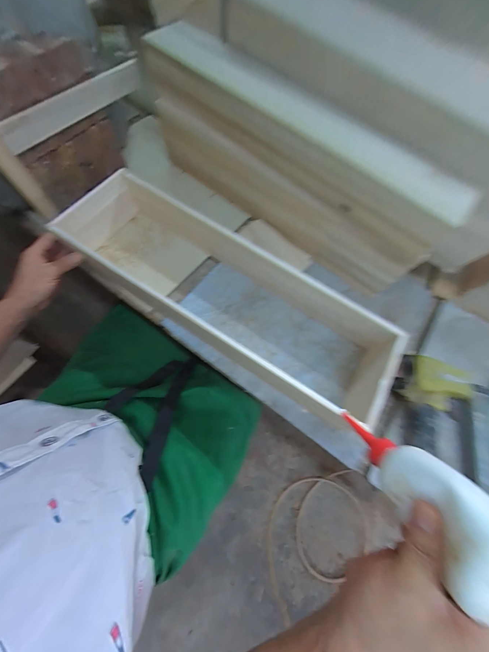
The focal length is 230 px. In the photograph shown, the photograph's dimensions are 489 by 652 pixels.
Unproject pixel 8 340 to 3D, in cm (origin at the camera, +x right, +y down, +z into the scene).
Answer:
(-38.1, 2.5, 37.4)

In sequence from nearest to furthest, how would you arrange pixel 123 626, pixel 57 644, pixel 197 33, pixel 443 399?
pixel 57 644, pixel 123 626, pixel 443 399, pixel 197 33

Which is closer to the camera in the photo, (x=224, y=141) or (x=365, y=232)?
(x=365, y=232)

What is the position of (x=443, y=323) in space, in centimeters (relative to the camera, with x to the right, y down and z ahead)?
(40.0, -0.4, 46.2)

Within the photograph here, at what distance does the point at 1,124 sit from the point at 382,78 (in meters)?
0.719

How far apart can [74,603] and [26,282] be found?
0.404 m

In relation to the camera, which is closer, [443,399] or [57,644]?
[57,644]

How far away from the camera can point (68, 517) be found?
17.0 cm

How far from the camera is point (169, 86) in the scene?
42.1 centimetres

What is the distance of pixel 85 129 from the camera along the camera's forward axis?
0.419 metres

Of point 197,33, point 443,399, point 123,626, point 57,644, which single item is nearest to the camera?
point 57,644

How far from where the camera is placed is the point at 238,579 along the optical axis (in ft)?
2.647

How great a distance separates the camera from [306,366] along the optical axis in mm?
412

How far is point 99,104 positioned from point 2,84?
133 millimetres

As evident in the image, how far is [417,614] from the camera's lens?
0.148m

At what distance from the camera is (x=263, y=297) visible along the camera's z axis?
0.448 meters

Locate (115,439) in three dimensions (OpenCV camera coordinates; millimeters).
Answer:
(-146, 130, 261)

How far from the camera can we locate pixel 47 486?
0.176 metres

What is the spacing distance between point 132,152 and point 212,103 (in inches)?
13.11

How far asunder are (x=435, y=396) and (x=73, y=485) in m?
0.467

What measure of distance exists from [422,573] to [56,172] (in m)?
0.713

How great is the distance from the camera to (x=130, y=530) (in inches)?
7.43

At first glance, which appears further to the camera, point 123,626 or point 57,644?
point 123,626
